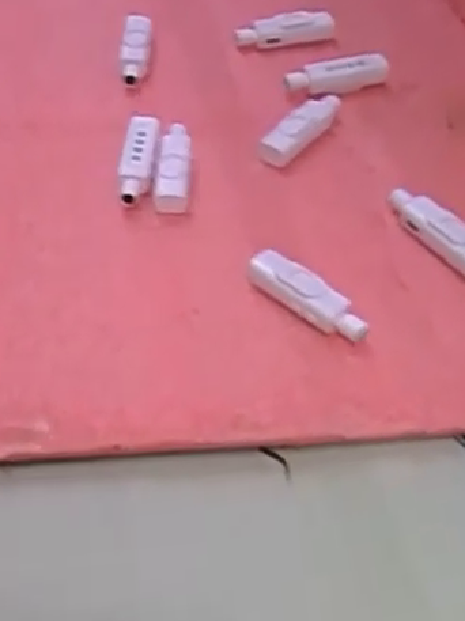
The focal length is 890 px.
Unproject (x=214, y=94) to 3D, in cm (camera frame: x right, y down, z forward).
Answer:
(-1.0, -11.4, 46.9)

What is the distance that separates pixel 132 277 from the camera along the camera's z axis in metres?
0.39

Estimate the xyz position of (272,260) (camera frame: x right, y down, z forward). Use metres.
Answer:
(0.017, -0.021, 0.378)

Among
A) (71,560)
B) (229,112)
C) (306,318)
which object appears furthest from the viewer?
(229,112)

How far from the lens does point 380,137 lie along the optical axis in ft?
1.50

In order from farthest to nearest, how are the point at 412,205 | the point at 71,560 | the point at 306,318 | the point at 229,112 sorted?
1. the point at 229,112
2. the point at 412,205
3. the point at 306,318
4. the point at 71,560

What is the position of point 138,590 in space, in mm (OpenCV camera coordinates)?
(-36, 106, 336)

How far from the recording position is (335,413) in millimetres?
348

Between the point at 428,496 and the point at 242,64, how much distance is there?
270mm

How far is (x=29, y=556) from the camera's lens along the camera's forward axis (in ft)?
1.09

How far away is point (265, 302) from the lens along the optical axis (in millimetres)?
380

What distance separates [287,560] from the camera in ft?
1.11

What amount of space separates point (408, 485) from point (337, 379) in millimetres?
48

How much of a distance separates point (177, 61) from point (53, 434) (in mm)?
241

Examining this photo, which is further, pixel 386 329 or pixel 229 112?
pixel 229 112

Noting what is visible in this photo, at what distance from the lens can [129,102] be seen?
0.46m

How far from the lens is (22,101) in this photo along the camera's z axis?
46.4cm

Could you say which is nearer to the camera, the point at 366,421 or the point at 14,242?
the point at 366,421

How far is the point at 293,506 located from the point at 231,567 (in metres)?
0.03

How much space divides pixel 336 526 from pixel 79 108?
0.827 ft

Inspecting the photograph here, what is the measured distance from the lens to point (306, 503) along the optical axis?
0.34 metres

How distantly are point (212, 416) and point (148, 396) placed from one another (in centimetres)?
2.8
